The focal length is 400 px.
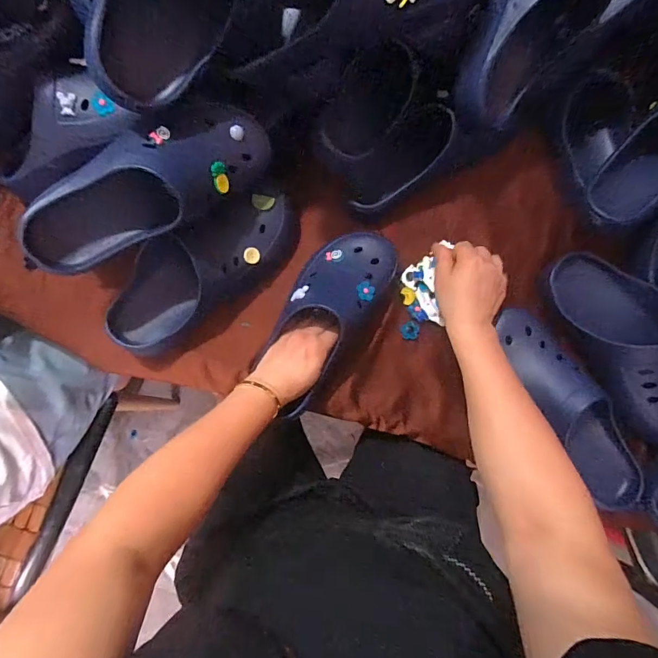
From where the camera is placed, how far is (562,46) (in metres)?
0.459

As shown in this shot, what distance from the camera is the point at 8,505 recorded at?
618mm

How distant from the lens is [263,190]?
0.515m

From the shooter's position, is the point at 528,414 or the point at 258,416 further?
the point at 258,416

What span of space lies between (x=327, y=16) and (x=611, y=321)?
530 mm

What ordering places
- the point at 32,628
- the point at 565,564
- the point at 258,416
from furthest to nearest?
the point at 258,416 > the point at 565,564 > the point at 32,628

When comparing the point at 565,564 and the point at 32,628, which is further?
the point at 565,564

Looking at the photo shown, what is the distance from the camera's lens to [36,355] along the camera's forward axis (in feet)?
2.140

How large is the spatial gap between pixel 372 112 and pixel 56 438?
694mm

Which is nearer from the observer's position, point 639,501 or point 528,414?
point 528,414

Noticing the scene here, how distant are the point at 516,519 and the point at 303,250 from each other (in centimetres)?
41.3

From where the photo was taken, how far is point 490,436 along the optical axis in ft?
1.298

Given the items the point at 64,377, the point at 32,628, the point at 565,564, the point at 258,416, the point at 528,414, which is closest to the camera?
the point at 32,628

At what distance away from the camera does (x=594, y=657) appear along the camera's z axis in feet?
0.806

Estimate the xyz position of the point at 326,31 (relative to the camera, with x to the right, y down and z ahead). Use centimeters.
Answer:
(-0.3, -33.6, 45.4)

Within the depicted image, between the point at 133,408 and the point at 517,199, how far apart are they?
1.090 meters

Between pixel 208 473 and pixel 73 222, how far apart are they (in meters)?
0.299

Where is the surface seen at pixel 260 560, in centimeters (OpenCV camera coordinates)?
(-8.0, 27.2, 47.2)

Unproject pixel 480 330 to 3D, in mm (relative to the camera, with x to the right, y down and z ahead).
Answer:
(166, 1, 440)

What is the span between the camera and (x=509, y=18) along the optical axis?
0.430 m

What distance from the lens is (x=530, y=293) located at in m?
0.584

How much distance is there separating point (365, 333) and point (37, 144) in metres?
0.480

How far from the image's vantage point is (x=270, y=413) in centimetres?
46.0
